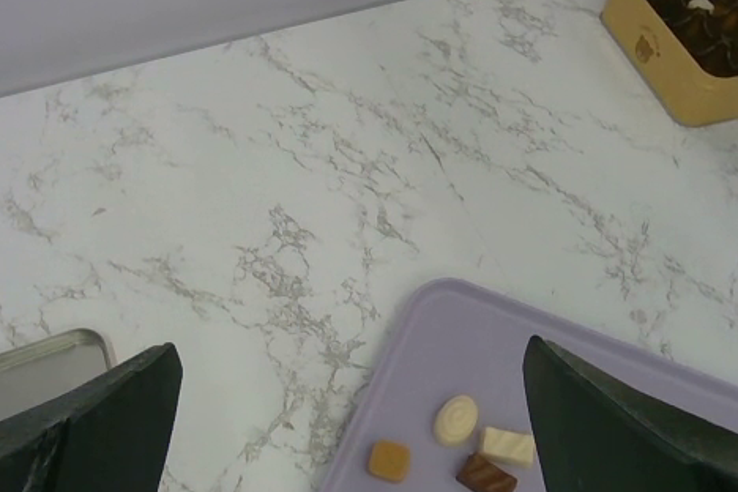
measured depth of the white bar (mm) = 411
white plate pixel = Not found
caramel square (x, y) = (x=390, y=459)
